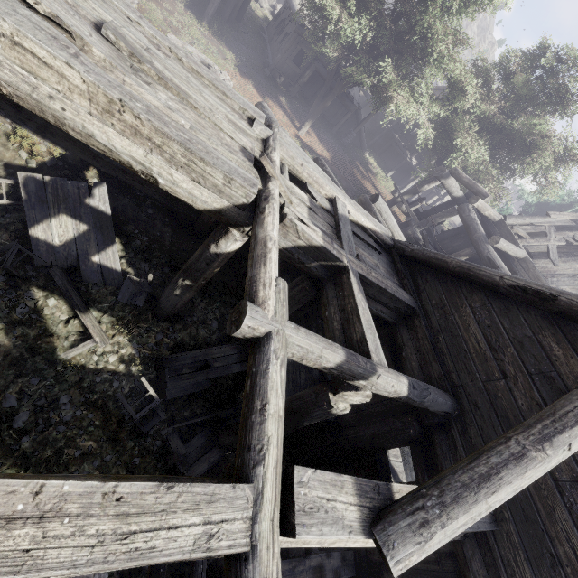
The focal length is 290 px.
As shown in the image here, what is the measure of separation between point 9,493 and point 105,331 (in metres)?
5.41

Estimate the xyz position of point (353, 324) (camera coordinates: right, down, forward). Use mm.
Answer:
(1056, 583, 4727)

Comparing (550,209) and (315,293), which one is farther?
(550,209)

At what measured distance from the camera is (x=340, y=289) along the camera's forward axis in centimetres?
537

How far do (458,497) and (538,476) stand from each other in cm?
90

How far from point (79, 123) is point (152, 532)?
13.8 ft

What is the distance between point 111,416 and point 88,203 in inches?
177

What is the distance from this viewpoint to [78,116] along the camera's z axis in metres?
3.43

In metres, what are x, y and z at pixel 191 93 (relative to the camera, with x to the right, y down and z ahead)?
(-1.57, -3.16, 4.66)

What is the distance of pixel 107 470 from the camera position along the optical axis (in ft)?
18.0

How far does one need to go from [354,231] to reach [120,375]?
611 cm

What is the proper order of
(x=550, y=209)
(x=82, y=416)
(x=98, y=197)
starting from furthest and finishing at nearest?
(x=550, y=209)
(x=98, y=197)
(x=82, y=416)

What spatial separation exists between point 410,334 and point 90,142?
6.77 metres

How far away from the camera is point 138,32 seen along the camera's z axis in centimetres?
459

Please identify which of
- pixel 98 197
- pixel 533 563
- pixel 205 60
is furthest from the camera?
pixel 205 60

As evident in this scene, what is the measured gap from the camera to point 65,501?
1548mm

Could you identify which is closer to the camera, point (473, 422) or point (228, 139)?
point (228, 139)

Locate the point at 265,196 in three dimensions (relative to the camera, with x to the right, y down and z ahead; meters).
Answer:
(-0.38, -1.47, 4.59)

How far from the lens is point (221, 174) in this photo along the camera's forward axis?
409 cm

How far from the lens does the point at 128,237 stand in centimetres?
712

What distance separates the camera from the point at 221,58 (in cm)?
1619

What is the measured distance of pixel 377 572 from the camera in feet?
18.5

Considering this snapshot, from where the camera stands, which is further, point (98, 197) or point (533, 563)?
point (98, 197)
